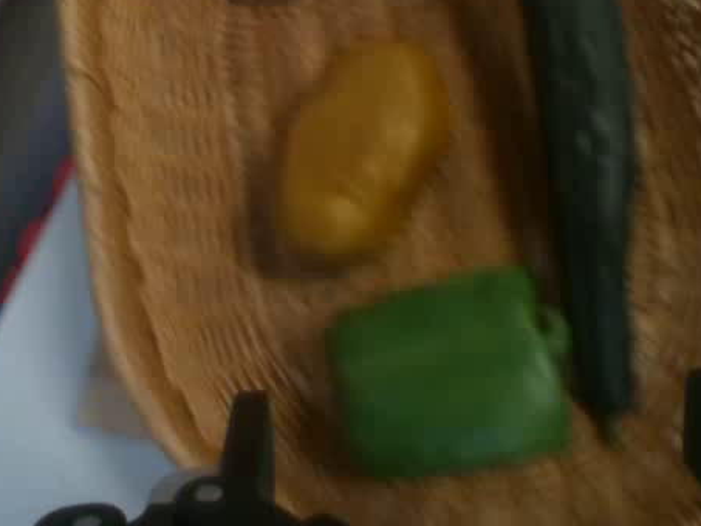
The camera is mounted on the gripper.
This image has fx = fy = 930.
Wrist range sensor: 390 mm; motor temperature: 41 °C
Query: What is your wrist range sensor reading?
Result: It reads 390 mm.
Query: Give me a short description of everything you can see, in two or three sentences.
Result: I'm looking down into a woven, tan basket with a yellowish-brown potato, a green pepper and a long dark green cucumber in it. Parts of my black gripper show along the bottom and right edges. Outside the basket on the left there is a pale surface, with a bit of red and something dark beyond it.
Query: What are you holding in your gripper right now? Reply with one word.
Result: Nothing
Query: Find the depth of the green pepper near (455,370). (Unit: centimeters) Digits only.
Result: 31.5
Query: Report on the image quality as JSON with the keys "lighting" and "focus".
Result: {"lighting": "dim", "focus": "blurry"}
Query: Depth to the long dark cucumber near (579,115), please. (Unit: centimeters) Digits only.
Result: 33.4
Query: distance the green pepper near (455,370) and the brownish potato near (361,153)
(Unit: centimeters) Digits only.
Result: 8.1
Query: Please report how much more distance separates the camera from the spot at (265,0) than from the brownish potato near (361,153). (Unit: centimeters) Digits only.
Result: 7.8
